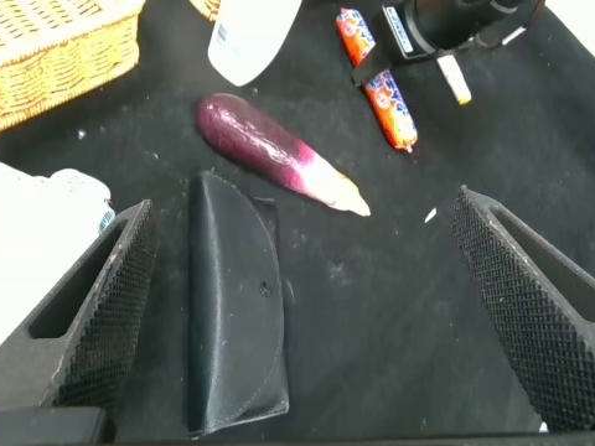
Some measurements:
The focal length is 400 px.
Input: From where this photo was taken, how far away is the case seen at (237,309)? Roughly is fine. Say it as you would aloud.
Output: Ten inches
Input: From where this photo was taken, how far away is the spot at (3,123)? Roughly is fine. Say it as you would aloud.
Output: Eleven inches
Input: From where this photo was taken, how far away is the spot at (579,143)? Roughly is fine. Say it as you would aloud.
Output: Twenty-one inches
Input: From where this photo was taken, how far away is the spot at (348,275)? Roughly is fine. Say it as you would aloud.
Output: Thirteen inches
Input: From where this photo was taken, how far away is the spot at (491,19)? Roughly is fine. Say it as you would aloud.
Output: Thirteen inches
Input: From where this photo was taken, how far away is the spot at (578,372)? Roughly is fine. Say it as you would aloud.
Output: Three inches
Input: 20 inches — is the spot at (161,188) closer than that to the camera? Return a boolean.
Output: True
